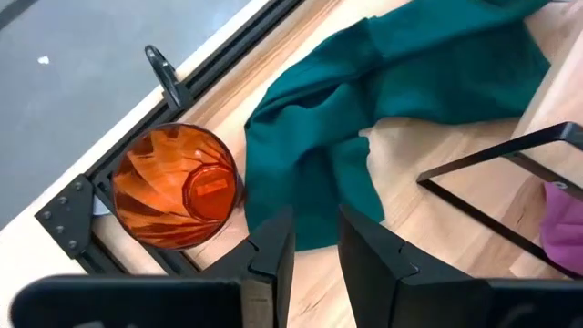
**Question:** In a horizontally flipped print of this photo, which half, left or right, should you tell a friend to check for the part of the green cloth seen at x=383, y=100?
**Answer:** left

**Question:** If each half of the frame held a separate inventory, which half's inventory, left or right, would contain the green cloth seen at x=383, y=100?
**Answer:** right

